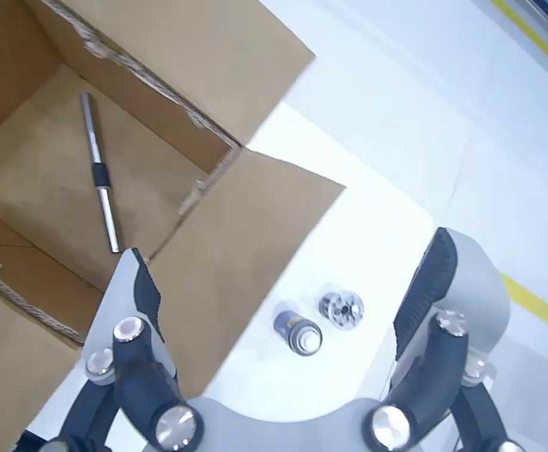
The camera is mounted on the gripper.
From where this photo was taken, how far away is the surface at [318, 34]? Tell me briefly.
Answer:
The surface at [318, 34] has a depth from the camera of 114cm.
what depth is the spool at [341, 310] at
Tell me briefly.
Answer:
From the viewpoint of this photo, the spool at [341, 310] is 41cm away.
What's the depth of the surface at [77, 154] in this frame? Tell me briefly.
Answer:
The surface at [77, 154] lies at roughly 40cm from the camera.
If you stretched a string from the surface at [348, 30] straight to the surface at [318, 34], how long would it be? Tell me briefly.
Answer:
The 3D distance between the surface at [348, 30] and the surface at [318, 34] comes to 16cm.
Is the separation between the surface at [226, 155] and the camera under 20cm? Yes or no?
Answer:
no
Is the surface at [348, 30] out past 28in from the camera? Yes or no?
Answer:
yes
